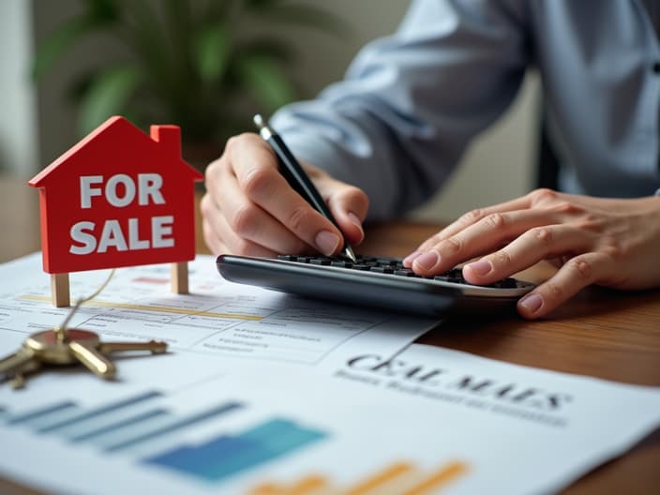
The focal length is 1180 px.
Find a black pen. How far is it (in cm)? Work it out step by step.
Pixel: (298, 176)
Edge pixels: (255, 116), (354, 261)
Apparent span = sqrt((354 - 255)^2 + (261 - 116)^2) = 176 px
True span: about 10.6 cm
Distance from the camera = focal length * true span / apparent span = 1180 * 10.6 / 176 = 71.1 cm
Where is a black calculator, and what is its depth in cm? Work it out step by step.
Pixel: (370, 282)
Edge pixels: (216, 262), (528, 291)
Apparent span = sqrt((528 - 216)^2 + (291 - 262)^2) = 313 px
True span: about 15.7 cm
Distance from the camera = focal length * true span / apparent span = 1180 * 15.7 / 313 = 59.2 cm
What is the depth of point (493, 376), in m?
0.527
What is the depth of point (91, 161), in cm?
61.9
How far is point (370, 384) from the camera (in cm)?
51.5
